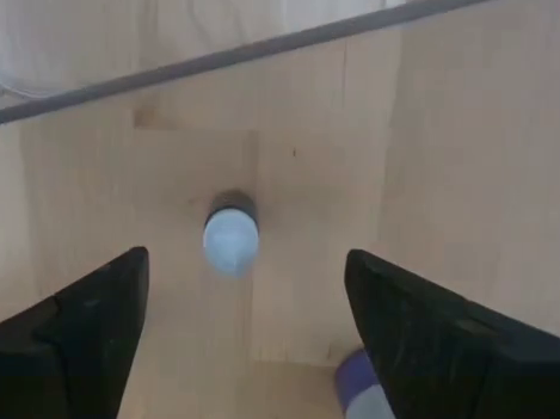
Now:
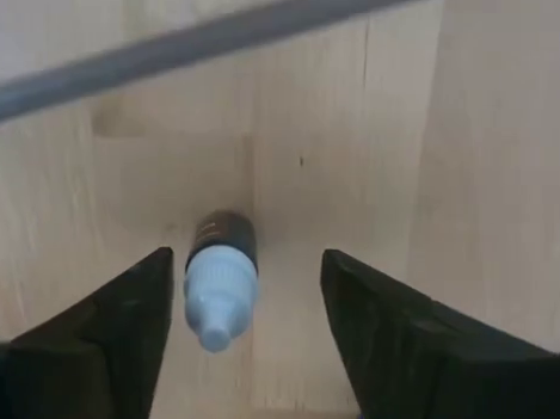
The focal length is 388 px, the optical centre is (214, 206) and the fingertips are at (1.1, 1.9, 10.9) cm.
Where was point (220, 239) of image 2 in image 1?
[230, 208]
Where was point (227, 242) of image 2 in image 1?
[236, 210]
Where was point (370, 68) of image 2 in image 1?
[346, 79]
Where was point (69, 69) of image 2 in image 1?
[116, 81]
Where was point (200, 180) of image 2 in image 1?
[214, 166]
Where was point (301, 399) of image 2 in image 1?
[289, 352]
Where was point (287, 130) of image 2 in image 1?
[283, 127]
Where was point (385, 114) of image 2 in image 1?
[357, 115]
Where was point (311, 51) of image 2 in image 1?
[302, 65]
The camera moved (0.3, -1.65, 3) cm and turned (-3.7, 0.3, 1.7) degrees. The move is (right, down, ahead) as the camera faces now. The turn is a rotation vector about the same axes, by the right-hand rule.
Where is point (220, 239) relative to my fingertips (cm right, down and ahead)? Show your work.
Match in image 1: (230, 208)
Lens distortion: small
With the camera's turn undone = (230, 208) rotated by (3.7, -0.3, -1.7) degrees = (228, 182)
Disparity in y = 182 - 239 = -57 px
Pixels from centre = 182 - 206 = -24 px
Depth = (focal length * move down - pixels from centre * move ahead) / disparity = (388 * (-1.65) - (-24) * 3) / (-57) = (-640.2 - (-72)) / (-57) = -568.2 / (-57) = 10.0 cm
Right of the camera = (x - centre x) * depth / focal length = (220 - 214) * 10.0 / 388 = 0.2 cm
Down from the camera = (y - centre y) * depth / focal length = (239 - 206) * 10.0 / 388 = 0.9 cm
From the fingertips = (right, down, depth) - fingertips = (0.2, 0.9, 10.0) - (1.1, 1.9, 10.9) = (-0.9, -1.0, -0.9) cm
Would the fingertips close on that exact spot? maybe
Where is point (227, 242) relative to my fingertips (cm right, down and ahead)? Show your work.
Match in image 1: (236, 210)
Lens distortion: small
With the camera's turn undone = (236, 210) rotated by (3.7, -0.3, -1.7) degrees = (234, 184)
Disparity in y = 184 - 242 = -58 px
Pixels from centre = 184 - 206 = -22 px
Depth = (focal length * move down - pixels from centre * move ahead) / disparity = (388 * (-1.65) - (-22) * 3) / (-58) = (-640.2 - (-66)) / (-58) = -574.2 / (-58) = 9.9 cm
Right of the camera = (x - centre x) * depth / focal length = (227 - 214) * 9.9 / 388 = 0.3 cm
Down from the camera = (y - centre y) * depth / focal length = (242 - 206) * 9.9 / 388 = 0.9 cm
From the fingertips = (right, down, depth) - fingertips = (0.3, 0.9, 9.9) - (1.1, 1.9, 10.9) = (-0.8, -1.0, -1.0) cm
Would the fingertips close on that exact spot? maybe
